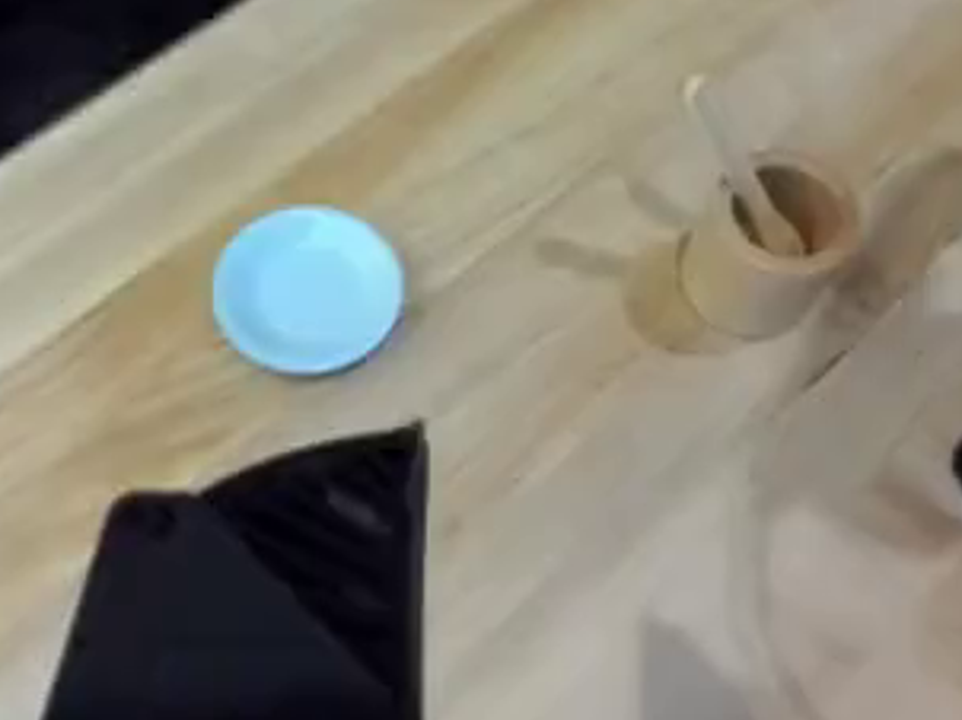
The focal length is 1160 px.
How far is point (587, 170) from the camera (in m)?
0.534
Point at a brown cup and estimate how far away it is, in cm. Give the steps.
Position in the image: (750, 285)
Endpoints: (714, 202), (819, 290)
Size in pixels = sqrt((819 - 714)^2 + (290 - 202)^2) = 137 px
Real size: about 5.4 cm
Distance = focal length * real size / size in pixels = 1160 * 5.4 / 137 = 45.7 cm
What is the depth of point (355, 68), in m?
0.552
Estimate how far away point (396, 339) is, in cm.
49.6
